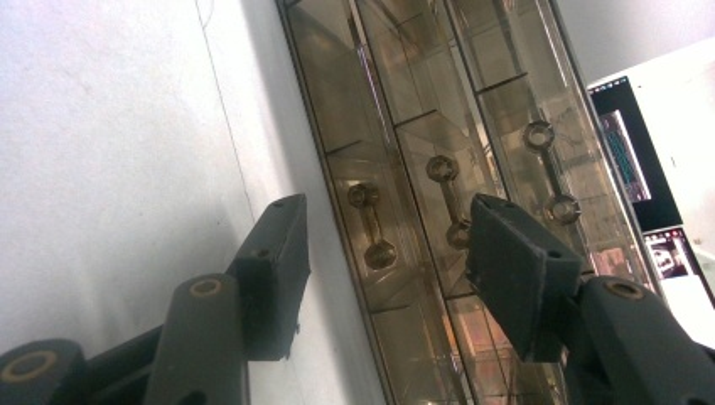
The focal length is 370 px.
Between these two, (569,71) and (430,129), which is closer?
(569,71)

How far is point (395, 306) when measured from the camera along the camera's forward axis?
152 mm

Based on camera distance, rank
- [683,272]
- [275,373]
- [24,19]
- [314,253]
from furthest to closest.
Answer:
[683,272] → [314,253] → [275,373] → [24,19]

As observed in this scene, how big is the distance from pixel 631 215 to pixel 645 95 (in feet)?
6.100

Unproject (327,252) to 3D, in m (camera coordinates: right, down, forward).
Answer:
(-0.012, 0.021, 0.150)

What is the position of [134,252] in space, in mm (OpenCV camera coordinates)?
(-50, 11, 82)

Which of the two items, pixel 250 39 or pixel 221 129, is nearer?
pixel 221 129

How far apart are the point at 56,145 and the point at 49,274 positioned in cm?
2.6

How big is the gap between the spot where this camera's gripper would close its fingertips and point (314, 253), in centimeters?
4.1

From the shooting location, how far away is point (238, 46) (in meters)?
0.136

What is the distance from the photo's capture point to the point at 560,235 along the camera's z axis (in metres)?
0.123

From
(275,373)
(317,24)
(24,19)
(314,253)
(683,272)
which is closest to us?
(24,19)

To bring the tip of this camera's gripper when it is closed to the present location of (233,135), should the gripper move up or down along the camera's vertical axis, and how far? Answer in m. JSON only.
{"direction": "up", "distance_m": 0.028}

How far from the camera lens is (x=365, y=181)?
155 millimetres

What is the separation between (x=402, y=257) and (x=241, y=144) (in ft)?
0.248

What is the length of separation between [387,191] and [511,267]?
0.255 ft

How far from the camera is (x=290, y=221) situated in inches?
3.26

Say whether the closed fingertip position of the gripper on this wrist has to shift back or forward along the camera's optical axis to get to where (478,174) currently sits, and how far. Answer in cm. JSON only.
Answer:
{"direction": "forward", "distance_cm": 2.3}

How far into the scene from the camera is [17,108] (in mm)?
70

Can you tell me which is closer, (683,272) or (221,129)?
(221,129)

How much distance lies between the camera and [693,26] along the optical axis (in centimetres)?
143.5

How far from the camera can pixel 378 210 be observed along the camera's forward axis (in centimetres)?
15.3

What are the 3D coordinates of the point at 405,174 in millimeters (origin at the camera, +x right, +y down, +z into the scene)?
(20, -11, 148)

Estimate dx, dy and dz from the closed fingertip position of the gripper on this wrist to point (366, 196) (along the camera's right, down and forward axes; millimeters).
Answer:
(-5, -9, 42)

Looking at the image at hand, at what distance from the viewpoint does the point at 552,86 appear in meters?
0.124

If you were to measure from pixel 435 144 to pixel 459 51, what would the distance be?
0.035 m

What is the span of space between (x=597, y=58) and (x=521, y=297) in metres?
1.908
